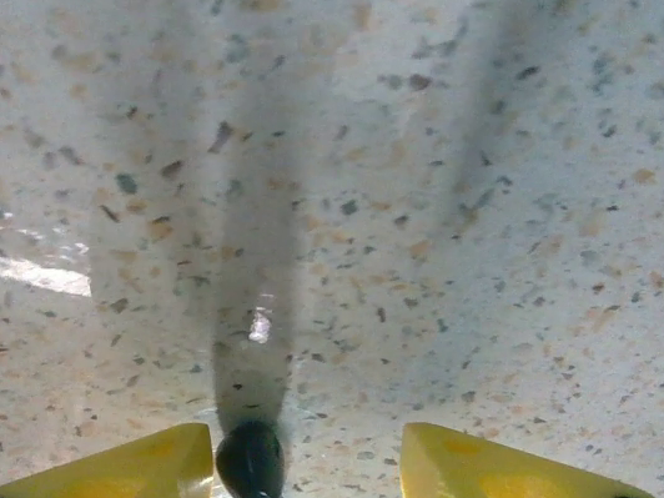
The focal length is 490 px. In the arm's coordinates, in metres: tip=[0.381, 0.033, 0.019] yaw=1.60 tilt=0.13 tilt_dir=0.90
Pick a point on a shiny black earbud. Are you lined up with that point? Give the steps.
Shiny black earbud: at (250, 463)
Where the gripper would land: (302, 414)
Gap right in the image ~ -0.011 m
Gap up in the image ~ -0.001 m
Image right, in the arm's axes = (cos(yaw), sin(yaw)) = (cos(1.60), sin(1.60)) = (-0.029, 1.000)
Image up, in the arm's axes = (-sin(yaw), cos(yaw)) = (-1.000, -0.029)
Move = gap right * image right + gap up * image up = -0.011 * (-0.029, 1.000) + (-0.001) * (-1.000, -0.029) = (0.001, -0.011) m
Goal = tip + move = (0.381, 0.033) + (0.001, -0.011) = (0.382, 0.022) m
Distance to move = sqrt(0.001**2 + (-0.011)**2) = 0.011 m
Lined up (within 0.02 m)? 0.011 < 0.02, so yes
